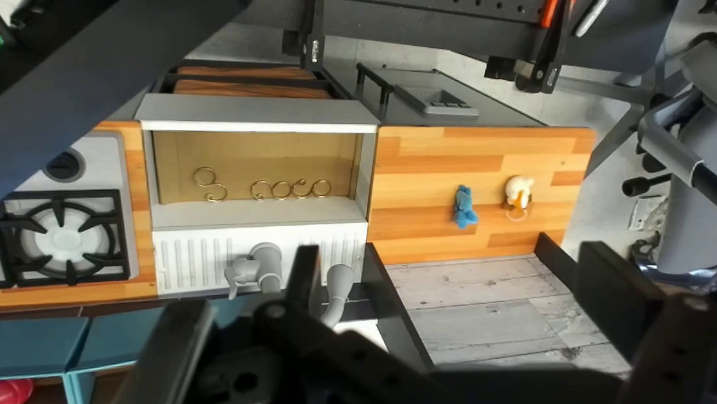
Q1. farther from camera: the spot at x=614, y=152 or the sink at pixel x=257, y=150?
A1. spot at x=614, y=152

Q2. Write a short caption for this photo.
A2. A robot's view of a small kitchen set with a sink, a stove burner and two little toys on a wooden counter.

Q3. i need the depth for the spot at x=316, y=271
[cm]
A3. 13.7

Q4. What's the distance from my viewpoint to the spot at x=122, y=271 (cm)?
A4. 69.1

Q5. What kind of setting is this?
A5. a toy or mock kitchen

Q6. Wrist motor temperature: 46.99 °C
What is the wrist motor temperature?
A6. The wrist motor temperature is 46.99 °C.

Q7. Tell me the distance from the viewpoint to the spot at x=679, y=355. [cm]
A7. 8.7

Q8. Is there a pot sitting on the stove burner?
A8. No, the burner has nothing on it.

